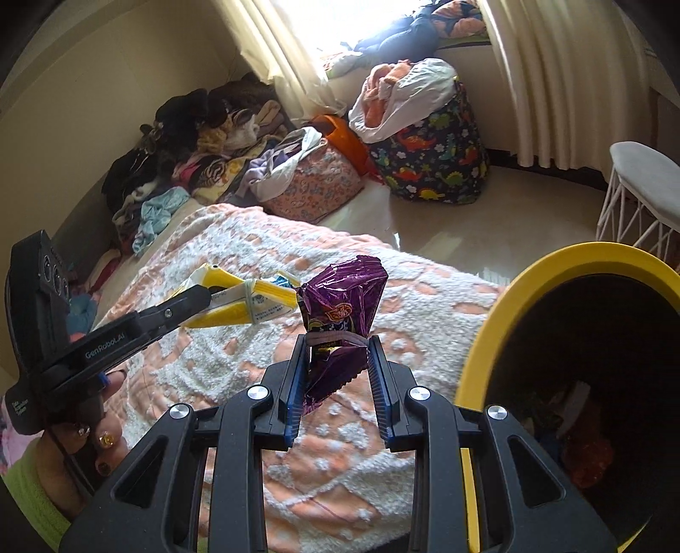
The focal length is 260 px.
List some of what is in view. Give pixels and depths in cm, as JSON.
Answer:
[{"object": "yellow-rimmed trash bin", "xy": [489, 323], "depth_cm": 15.3}, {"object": "purple foil wrapper", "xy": [340, 306], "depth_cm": 11.7}]

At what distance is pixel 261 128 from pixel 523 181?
156.5 centimetres

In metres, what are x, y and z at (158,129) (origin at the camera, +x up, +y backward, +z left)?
(0.982, -1.198, 1.183)

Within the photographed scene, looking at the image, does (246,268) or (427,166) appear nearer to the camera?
(246,268)

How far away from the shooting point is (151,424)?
0.229 metres

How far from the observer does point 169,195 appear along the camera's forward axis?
1226mm

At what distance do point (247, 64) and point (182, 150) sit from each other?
854 millimetres

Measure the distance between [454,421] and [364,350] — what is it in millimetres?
62

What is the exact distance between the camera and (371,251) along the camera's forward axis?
0.967 feet

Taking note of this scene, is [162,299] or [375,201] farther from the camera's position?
[375,201]

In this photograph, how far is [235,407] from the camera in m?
0.068

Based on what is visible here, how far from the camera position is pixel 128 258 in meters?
1.165

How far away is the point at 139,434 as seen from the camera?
0.738 feet

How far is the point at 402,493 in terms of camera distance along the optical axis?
0.446 ft

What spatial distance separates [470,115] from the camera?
81.4 cm

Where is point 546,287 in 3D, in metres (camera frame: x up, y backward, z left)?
(-0.007, -0.156, -0.163)

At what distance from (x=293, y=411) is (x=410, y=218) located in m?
1.121
